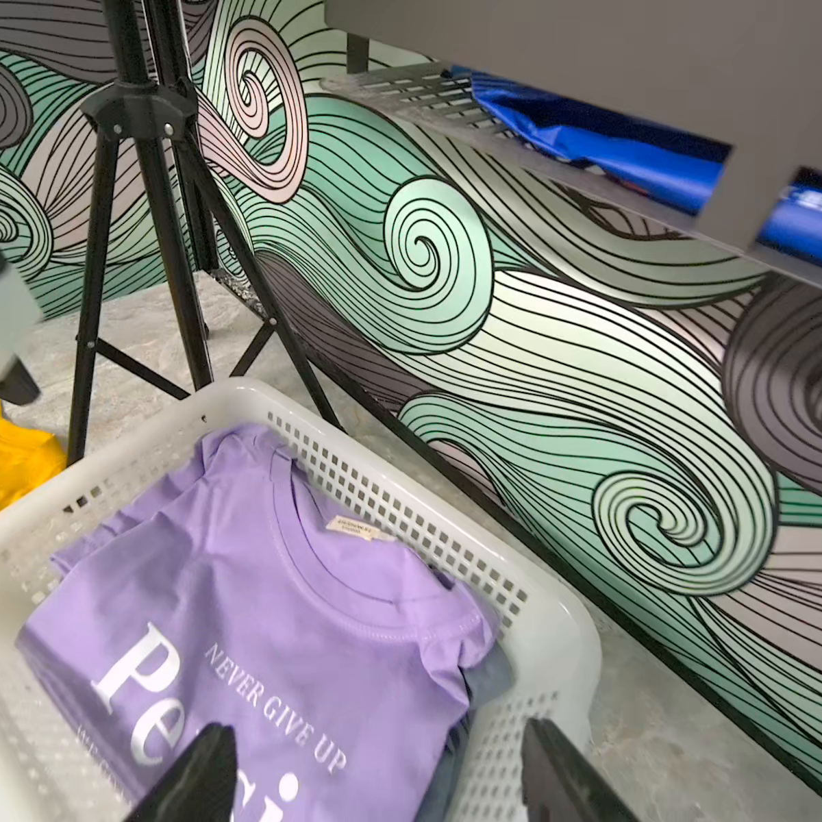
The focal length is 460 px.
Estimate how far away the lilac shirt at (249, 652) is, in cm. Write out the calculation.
Physical size ≈ 28.1 cm
Edge pixels: (96, 530), (424, 792)
Size in the image = sqrt((424 - 96)^2 + (792 - 530)^2) = 420 px
Distance from the camera = focal length * physical size / size in the image = 460 * 28.1 / 420 = 30.8 cm
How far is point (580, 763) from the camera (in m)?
0.072
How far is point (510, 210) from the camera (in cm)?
36.4
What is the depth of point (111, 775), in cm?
25.4
